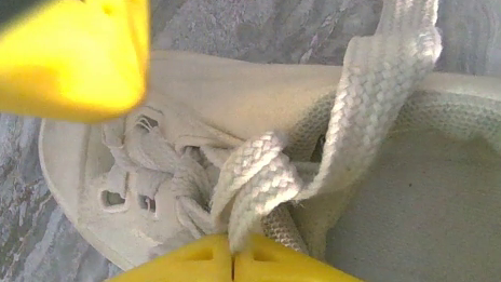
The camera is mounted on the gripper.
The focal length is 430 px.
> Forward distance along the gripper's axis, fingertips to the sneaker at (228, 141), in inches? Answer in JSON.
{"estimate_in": 0.9}
